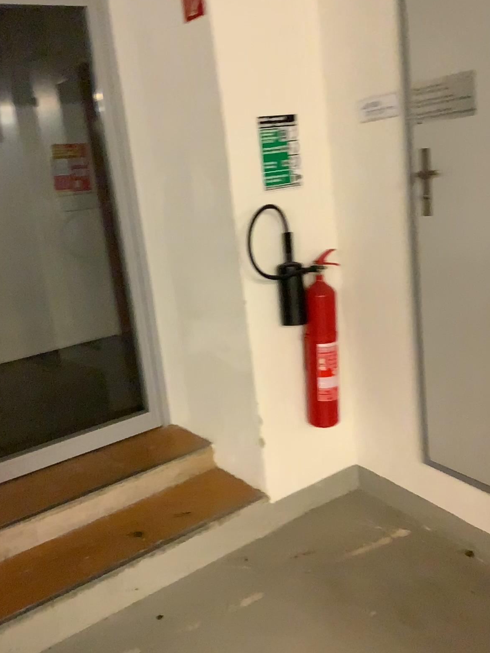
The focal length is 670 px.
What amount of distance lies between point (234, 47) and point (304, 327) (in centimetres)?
111

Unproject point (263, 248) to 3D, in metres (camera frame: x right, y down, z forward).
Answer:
(0.07, -0.31, 2.68)

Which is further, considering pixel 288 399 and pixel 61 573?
pixel 288 399

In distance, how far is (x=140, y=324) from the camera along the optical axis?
3.27 meters

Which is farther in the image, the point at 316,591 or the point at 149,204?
the point at 149,204

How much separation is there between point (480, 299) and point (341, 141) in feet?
2.98

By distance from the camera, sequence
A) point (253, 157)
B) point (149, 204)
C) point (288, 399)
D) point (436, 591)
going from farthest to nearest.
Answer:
point (149, 204) → point (288, 399) → point (253, 157) → point (436, 591)

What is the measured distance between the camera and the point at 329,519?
2868 mm

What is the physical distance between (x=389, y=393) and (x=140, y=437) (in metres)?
1.23

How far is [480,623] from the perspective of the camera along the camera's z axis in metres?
2.18

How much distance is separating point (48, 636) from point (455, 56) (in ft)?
7.63

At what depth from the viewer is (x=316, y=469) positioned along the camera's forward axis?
3.01 meters

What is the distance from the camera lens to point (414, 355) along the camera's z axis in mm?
2606

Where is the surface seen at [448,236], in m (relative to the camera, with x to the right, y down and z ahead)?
(0.70, -0.31, 2.29)

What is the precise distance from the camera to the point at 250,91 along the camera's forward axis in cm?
256

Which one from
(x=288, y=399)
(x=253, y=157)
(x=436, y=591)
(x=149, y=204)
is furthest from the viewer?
(x=149, y=204)

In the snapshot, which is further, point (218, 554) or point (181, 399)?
point (181, 399)

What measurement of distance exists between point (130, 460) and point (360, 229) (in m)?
1.45

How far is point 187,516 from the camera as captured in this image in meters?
2.73

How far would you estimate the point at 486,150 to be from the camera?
6.80 ft

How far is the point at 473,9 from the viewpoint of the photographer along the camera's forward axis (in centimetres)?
201

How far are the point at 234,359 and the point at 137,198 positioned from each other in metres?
0.93

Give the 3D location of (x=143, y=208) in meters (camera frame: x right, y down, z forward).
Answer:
(-0.48, -0.56, 3.14)
